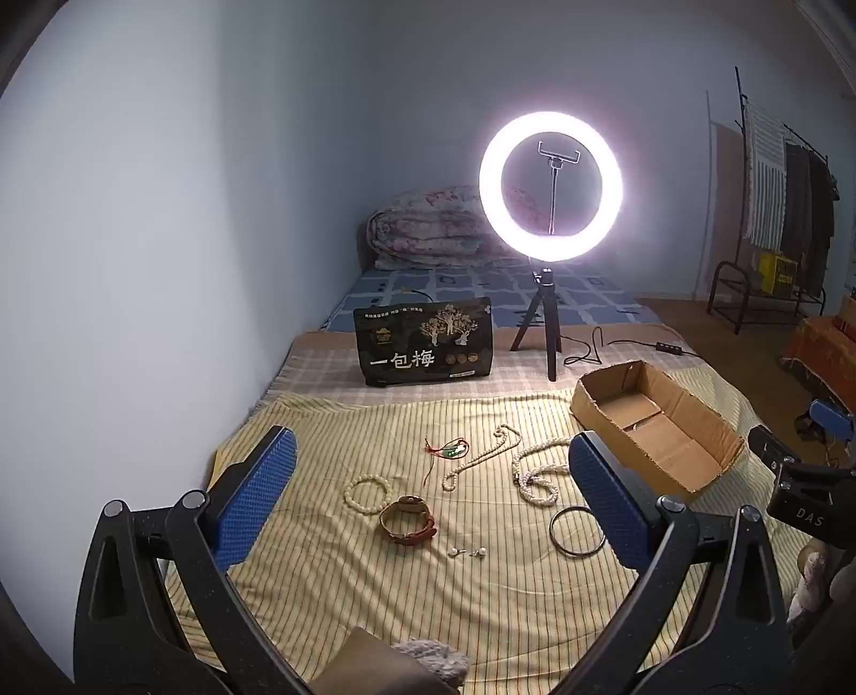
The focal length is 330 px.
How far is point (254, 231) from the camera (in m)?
0.536
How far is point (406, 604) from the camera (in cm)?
24.5
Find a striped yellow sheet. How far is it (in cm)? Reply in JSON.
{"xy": [348, 588], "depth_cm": 25.7}
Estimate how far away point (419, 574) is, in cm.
27.8
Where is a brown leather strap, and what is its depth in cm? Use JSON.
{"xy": [407, 527], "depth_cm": 33.1}
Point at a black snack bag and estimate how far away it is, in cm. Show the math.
Pixel: (422, 342)
Endpoints: (357, 348), (492, 336)
Span in pixels = √((492 − 357)² + (348 − 336)²) = 136 px
True span ≈ 23.9 cm
Depth = focal length × true span ÷ span in pixels = 330 × 23.9 ÷ 136 = 58.0 cm
